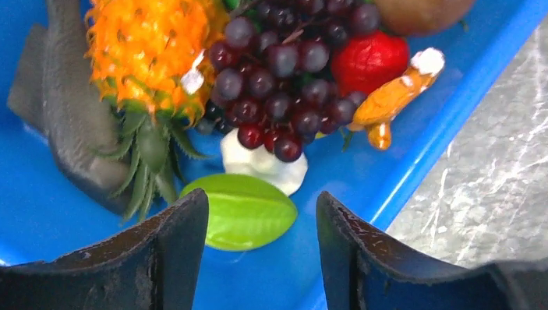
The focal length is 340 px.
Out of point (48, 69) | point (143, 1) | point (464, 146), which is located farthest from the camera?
point (464, 146)

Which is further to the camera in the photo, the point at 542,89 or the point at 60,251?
the point at 542,89

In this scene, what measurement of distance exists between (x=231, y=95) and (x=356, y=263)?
0.166 m

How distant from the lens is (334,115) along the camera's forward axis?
225 mm

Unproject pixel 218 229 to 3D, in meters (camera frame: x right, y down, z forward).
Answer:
(-0.043, 0.058, 0.261)

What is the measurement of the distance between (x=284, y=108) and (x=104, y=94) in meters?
0.124

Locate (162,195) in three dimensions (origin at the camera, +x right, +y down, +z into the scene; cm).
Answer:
(-8.5, 3.0, 25.6)

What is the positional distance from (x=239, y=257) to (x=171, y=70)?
185 mm

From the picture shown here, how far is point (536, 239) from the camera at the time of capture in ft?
1.189

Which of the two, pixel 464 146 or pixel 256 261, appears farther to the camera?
pixel 464 146

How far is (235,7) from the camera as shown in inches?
9.74

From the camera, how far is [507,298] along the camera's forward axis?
0.106ft

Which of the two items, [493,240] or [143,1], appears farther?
[493,240]

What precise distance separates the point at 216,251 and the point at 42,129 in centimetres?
17.4

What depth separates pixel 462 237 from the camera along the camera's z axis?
352mm

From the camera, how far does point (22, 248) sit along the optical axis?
0.193 metres

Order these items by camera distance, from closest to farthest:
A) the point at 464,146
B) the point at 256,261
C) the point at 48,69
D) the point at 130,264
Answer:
the point at 130,264 → the point at 48,69 → the point at 256,261 → the point at 464,146

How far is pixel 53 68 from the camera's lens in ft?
0.792

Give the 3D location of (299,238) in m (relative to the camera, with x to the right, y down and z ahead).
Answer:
(0.020, 0.066, 0.264)

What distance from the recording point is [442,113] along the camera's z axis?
0.692 feet

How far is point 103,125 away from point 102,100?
0.83 inches

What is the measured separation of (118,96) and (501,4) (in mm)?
269

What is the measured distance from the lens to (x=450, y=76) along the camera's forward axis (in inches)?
8.98
